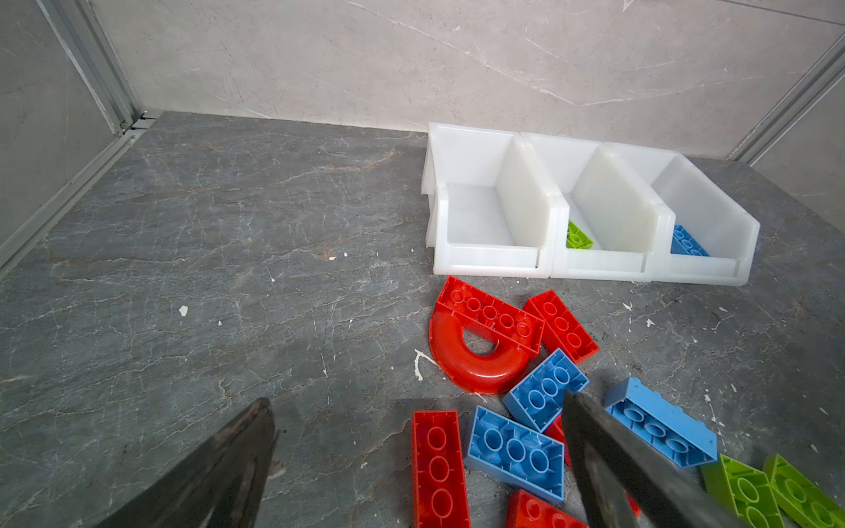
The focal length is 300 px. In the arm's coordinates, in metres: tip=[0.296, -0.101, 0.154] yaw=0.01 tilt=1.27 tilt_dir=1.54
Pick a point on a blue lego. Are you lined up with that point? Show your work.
Blue lego: pixel (517, 455)
Where the gripper would land if it went straight down: (391, 500)
Error right in the picture ≈ 0.083 m
Error up in the picture ≈ 0.021 m
Picture right, in the arm's axes = (cos(yaw), sin(yaw)) = (cos(0.01), sin(0.01)) = (1.000, 0.010)
Picture up, in the arm's axes = (-sin(yaw), cos(yaw)) = (-0.010, 1.000)
Move = error right * picture right + error up * picture up = 0.083 * (1.000, 0.010) + 0.021 * (-0.010, 1.000) = (0.083, 0.022) m
New position = tip + move = (0.296, -0.101) + (0.083, 0.022) = (0.379, -0.079) m
Length of the move = sqrt(0.083^2 + 0.022^2) = 0.086 m
Lined up (within 0.02 m)? 0.086 >= 0.02, so no
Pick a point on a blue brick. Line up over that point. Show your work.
Blue brick: pixel (532, 402)
Where the gripper would land if it went straight down: (391, 500)
Error right in the picture ≈ 0.106 m
Error up in the picture ≈ 0.056 m
Picture right, in the arm's axes = (cos(yaw), sin(yaw)) = (cos(0.01), sin(0.01)) = (1.000, 0.010)
Picture up, in the arm's axes = (-sin(yaw), cos(yaw)) = (-0.010, 1.000)
Move = error right * picture right + error up * picture up = 0.106 * (1.000, 0.010) + 0.056 * (-0.010, 1.000) = (0.105, 0.057) m
New position = tip + move = (0.296, -0.101) + (0.105, 0.057) = (0.401, -0.044) m
Length of the move = sqrt(0.105^2 + 0.057^2) = 0.119 m
Lined up to begin with (within 0.02 m)? 0.119 >= 0.02, so no
